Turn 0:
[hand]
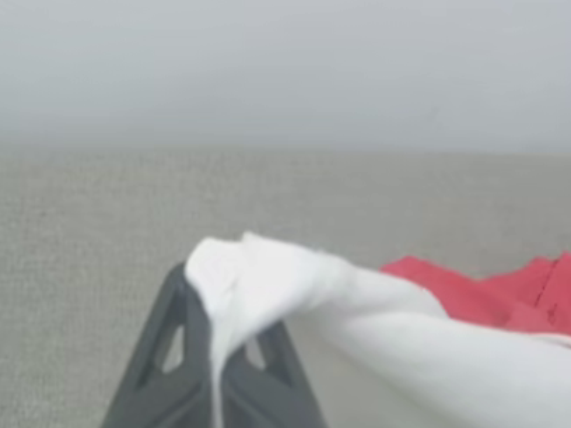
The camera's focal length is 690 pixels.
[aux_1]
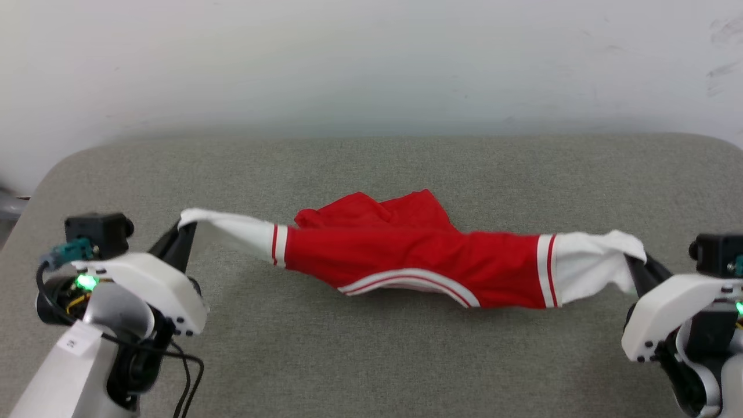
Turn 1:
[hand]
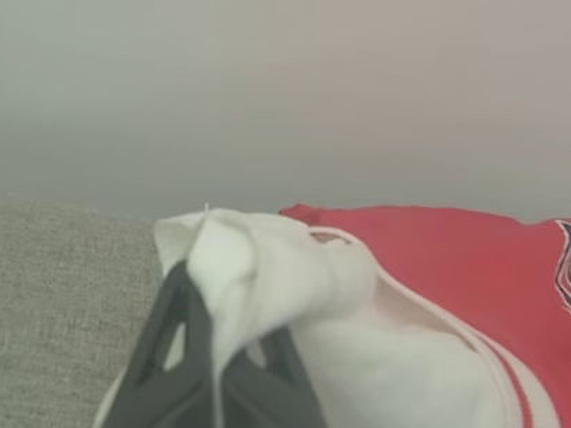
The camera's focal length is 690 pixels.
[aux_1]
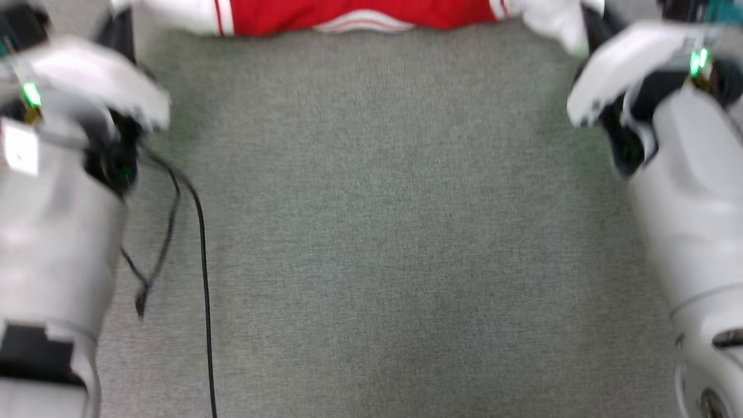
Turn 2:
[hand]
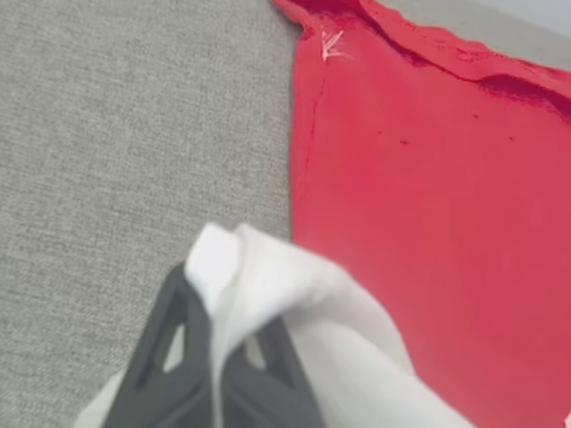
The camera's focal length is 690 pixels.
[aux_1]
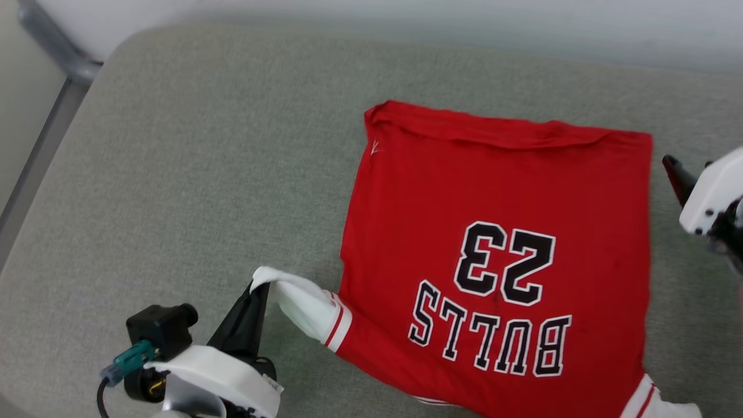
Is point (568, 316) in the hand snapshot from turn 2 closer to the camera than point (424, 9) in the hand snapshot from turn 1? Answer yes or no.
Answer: yes
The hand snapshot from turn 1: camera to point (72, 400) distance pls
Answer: approximately 16.9 cm
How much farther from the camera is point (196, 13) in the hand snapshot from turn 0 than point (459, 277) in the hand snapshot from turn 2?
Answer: 30.7 cm
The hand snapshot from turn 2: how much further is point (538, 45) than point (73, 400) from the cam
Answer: approximately 25.9 cm
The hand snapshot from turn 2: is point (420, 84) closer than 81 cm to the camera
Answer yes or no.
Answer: yes
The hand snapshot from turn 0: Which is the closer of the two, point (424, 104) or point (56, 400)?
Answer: point (56, 400)
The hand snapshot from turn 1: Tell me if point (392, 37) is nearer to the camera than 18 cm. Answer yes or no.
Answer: no
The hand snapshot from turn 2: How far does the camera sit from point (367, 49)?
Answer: approximately 32.4 cm
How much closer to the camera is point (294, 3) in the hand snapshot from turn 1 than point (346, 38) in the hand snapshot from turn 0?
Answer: 26.3 cm
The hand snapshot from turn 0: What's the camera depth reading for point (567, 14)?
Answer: approximately 63.5 cm
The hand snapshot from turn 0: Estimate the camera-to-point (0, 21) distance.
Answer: approximately 53.6 cm
